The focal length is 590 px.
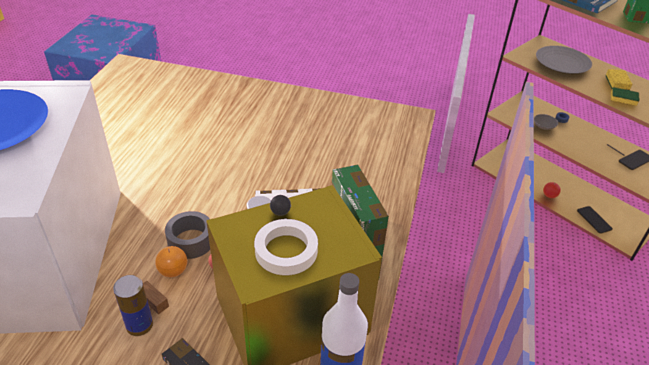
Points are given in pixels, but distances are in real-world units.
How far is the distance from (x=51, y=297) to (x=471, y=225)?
70.34 inches

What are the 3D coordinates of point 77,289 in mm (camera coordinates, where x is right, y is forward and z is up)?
(-484, 1145, -209)

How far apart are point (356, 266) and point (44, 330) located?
64.6 cm

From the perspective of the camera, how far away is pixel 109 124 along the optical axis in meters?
1.68

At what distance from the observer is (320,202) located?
114.0 cm

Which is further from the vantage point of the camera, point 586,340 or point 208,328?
point 586,340

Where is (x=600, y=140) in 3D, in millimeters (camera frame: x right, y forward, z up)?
(1158, 2458, 178)

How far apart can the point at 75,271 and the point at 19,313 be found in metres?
0.13

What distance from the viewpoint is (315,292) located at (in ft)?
3.33

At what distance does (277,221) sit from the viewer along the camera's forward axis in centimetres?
106.4

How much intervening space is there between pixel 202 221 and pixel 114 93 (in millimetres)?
683

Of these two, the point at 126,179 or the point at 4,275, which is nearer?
the point at 4,275

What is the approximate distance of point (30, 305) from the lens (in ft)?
3.64

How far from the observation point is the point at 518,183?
4.727ft

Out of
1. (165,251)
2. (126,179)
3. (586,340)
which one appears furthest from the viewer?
(586,340)

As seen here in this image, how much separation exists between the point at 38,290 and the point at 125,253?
0.26 metres

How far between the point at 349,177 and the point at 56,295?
0.62 metres

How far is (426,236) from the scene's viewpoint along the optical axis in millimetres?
2420

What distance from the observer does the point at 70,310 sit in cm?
112.7

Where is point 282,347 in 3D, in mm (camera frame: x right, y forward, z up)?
(-78, 1082, -306)

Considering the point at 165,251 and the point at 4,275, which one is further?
the point at 165,251

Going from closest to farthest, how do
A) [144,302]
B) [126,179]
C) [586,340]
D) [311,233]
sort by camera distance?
[311,233]
[144,302]
[126,179]
[586,340]

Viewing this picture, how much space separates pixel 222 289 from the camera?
112.7 centimetres
